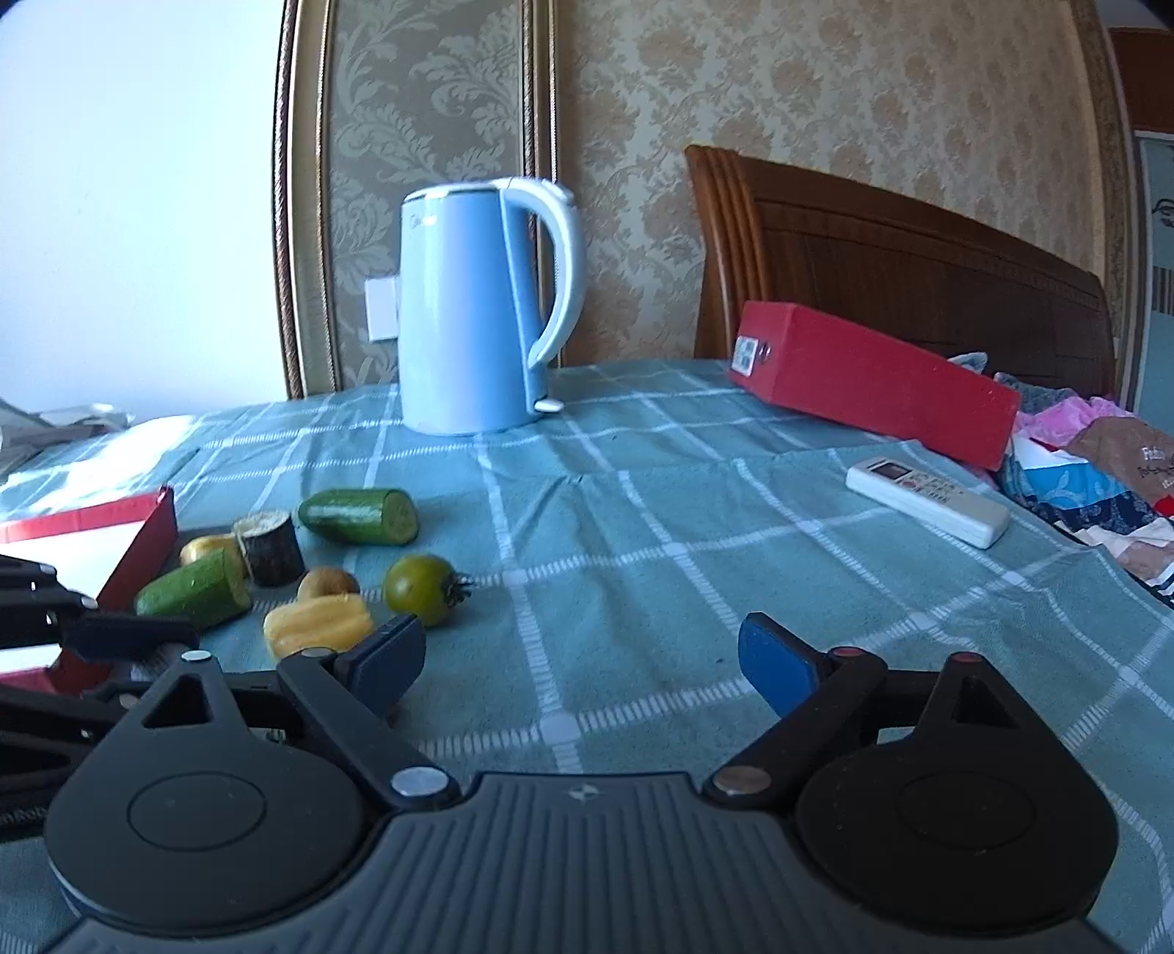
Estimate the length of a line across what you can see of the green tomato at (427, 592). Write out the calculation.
Physical size ≈ 3.2 cm
Opposite edges: (394, 565), (450, 611)
Size in pixels = √((450 − 394)² + (611 − 565)²) = 72 px
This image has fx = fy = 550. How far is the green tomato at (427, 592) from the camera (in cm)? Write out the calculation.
Depth = focal length × physical size ÷ size in pixels = 550 × 3.2 ÷ 72 = 24.4 cm
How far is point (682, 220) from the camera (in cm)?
84.0
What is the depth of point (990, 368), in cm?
102.1
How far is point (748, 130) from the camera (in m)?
0.81
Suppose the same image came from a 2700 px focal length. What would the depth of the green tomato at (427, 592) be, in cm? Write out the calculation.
Depth = focal length × physical size ÷ size in pixels = 2700 × 3.2 ÷ 72 = 120.0 cm
